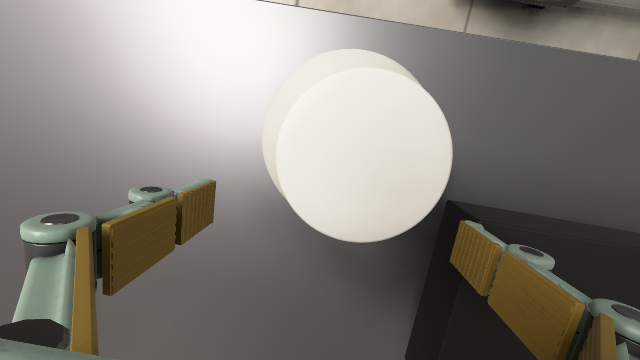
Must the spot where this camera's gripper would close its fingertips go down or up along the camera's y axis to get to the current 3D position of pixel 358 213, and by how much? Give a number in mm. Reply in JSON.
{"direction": "up", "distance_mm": 20}

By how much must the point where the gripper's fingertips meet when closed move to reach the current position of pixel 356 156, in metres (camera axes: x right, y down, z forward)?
(0.000, -0.036, -0.122)

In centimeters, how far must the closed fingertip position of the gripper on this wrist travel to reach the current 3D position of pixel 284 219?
12.7

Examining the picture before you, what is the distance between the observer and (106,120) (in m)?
0.30

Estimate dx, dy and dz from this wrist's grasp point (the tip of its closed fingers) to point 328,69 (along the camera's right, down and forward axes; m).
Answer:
(-0.006, -0.085, -0.062)

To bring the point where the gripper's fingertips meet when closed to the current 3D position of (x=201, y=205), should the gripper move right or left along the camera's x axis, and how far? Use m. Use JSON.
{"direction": "left", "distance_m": 0.088}

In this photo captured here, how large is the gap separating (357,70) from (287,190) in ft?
0.12

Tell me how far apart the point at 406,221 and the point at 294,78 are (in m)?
0.10

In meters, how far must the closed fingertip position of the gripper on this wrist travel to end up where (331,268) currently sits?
0.14

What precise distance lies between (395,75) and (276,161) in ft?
0.13

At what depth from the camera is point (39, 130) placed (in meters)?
0.31

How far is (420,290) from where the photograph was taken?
0.32m

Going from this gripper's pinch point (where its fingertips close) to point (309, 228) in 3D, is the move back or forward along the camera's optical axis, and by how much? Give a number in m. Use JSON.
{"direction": "forward", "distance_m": 0.116}

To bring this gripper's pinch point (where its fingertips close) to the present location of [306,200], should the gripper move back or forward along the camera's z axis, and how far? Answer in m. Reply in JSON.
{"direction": "back", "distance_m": 0.119}

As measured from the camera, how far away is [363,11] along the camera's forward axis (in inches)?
37.50

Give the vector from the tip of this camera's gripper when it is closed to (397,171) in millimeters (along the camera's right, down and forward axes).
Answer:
(12, -32, -122)

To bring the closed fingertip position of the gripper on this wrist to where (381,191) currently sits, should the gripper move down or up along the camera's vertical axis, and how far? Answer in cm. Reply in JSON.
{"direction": "up", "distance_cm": 2.6}

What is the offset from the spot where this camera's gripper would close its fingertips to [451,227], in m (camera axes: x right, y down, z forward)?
(0.106, 0.012, 0.041)

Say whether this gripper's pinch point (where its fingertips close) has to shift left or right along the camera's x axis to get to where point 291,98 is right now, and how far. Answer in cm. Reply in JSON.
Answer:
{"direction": "left", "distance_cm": 2.4}

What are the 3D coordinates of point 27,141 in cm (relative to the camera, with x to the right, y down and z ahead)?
(-33.8, -4.4, 31.2)
